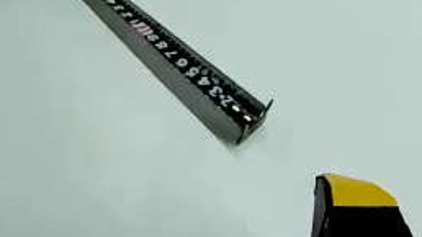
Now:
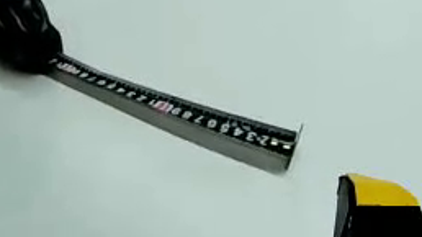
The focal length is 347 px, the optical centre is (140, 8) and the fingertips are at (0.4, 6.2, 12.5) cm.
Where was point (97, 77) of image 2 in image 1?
out of view
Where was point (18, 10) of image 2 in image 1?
out of view
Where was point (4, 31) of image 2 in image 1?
out of view
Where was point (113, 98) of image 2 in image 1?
[101, 8]
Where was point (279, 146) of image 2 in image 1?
[240, 114]
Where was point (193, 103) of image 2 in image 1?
[173, 36]
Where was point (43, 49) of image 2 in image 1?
out of view
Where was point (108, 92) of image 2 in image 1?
[100, 0]
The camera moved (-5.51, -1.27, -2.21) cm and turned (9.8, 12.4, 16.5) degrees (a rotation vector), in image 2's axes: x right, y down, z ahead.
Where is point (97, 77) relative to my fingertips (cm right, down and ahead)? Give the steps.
In image 1: out of view, so can't triangulate
Depth: about 29.0 cm
Right of the camera: about -3.7 cm
Down from the camera: about 5.9 cm
Offset = (right, down, depth) - fingertips = (-3.7, 5.9, 29.0) - (0.4, 6.2, 12.5) = (-4.1, -0.3, 16.5) cm
Between the fingers? no
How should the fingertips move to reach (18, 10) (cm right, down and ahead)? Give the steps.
In image 1: out of view, so can't triangulate
Depth: about 28.5 cm
Right of the camera: about -10.4 cm
Down from the camera: about 0.2 cm
Offset = (right, down, depth) - fingertips = (-10.4, 0.2, 28.5) - (0.4, 6.2, 12.5) = (-10.8, -6.0, 16.0) cm
Between the fingers? no
